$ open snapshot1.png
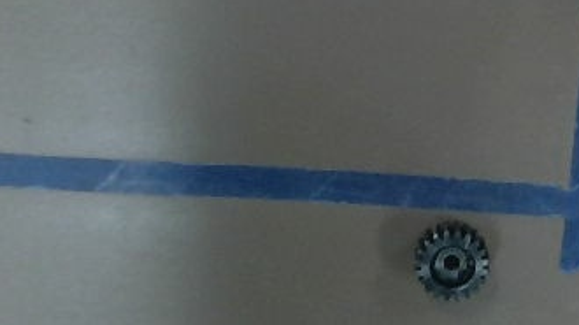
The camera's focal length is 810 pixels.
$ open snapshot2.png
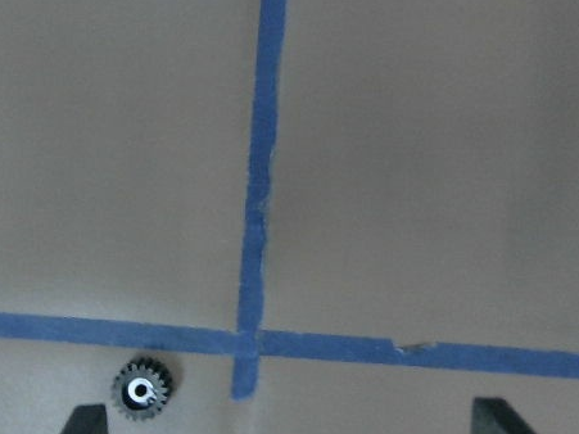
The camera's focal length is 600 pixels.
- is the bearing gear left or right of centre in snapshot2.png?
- left
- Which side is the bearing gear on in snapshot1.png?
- right
